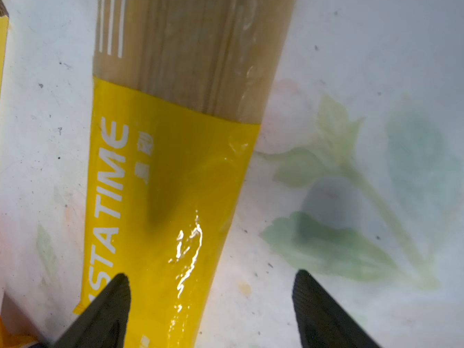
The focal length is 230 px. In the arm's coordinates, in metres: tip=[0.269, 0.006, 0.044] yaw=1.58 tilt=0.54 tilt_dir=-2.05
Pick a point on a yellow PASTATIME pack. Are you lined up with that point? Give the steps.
Yellow PASTATIME pack: pixel (175, 185)
Going straight down, the gripper lands at: (234, 239)
Error right in the picture ≈ -0.019 m
Error up in the picture ≈ 0.032 m
Picture right, in the arm's axes = (cos(yaw), sin(yaw)) = (cos(1.58), sin(1.58)) = (-0.009, 1.000)
Picture up, in the arm's axes = (-sin(yaw), cos(yaw)) = (-1.000, -0.009)
Move = error right × picture right + error up × picture up = -0.019 × (-0.009, 1.000) + 0.032 × (-1.000, -0.009) = (-0.032, -0.019) m
Goal = tip + move = (0.269, 0.006) + (-0.032, -0.019) = (0.237, -0.013) m
Length of the move = √((-0.032)² + (-0.019)²) = 0.037 m
Lined up (within 0.02 m)? 0.037 ≥ 0.02, so no
